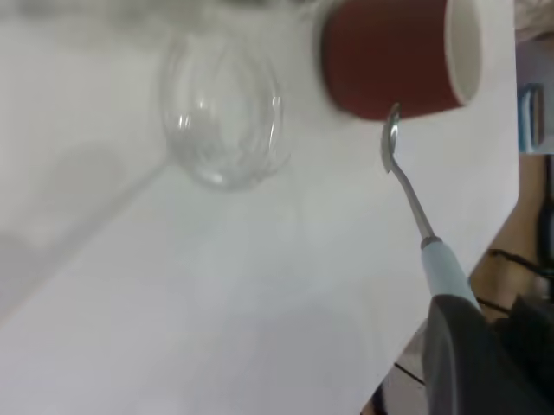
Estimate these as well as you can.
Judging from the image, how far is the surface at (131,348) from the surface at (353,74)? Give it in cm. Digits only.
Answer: 21.5
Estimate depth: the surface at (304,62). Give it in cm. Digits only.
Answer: 34.5
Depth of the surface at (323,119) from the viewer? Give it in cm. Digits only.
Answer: 36.7
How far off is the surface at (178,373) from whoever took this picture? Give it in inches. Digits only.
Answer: 10.7
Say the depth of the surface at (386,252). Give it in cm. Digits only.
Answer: 46.3
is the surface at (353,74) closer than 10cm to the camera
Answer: no
